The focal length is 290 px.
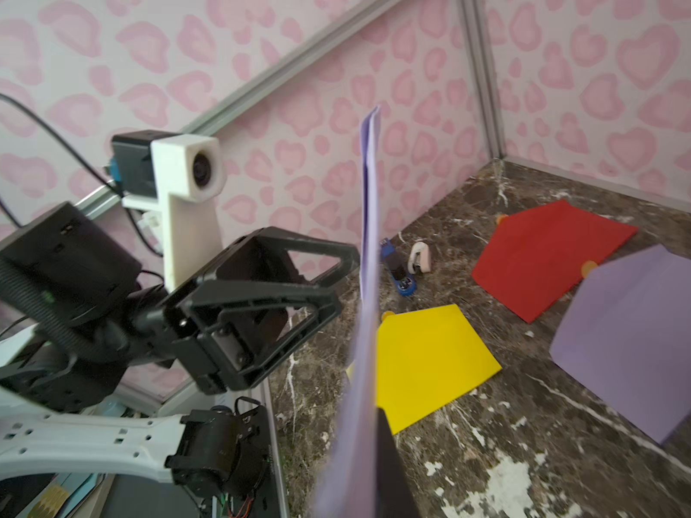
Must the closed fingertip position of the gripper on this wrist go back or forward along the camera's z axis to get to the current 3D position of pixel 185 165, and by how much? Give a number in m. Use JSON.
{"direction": "forward", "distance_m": 0.064}

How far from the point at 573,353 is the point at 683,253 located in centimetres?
20.5

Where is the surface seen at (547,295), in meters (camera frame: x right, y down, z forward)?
(0.306, 0.051, 0.416)

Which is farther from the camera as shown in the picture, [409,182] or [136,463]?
[409,182]

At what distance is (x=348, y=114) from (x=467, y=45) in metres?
0.287

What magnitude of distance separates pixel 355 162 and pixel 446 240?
25.3 cm

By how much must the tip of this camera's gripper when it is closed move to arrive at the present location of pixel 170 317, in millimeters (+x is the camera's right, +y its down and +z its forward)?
(-104, -21, 75)

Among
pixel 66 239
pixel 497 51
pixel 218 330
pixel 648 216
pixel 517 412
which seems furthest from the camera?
pixel 497 51

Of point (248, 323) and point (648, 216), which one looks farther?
point (648, 216)

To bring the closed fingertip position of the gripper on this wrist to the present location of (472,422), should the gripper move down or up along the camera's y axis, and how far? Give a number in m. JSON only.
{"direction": "down", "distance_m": 0.147}

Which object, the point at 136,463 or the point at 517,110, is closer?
the point at 136,463

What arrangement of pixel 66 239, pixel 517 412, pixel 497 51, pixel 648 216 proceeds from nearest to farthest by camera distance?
1. pixel 66 239
2. pixel 517 412
3. pixel 648 216
4. pixel 497 51

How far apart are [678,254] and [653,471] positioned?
27.2 centimetres

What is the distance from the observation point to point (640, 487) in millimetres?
256

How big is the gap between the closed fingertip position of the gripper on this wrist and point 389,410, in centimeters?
37.6

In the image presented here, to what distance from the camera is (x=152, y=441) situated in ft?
1.245

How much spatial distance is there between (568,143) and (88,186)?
34.45 inches

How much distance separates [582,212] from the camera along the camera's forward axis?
475 mm

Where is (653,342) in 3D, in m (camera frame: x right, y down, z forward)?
(0.365, 0.092, 0.317)

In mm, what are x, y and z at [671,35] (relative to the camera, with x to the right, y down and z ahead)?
(411, -263, 336)

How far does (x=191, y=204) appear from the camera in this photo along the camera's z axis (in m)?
0.184

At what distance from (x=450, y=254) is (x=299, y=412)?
1.297 feet

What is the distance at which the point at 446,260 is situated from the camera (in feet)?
1.853

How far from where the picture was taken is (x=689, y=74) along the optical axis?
339mm

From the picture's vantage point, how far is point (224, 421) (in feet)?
1.364

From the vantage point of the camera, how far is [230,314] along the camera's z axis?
166 millimetres

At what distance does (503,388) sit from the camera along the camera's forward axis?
369 mm
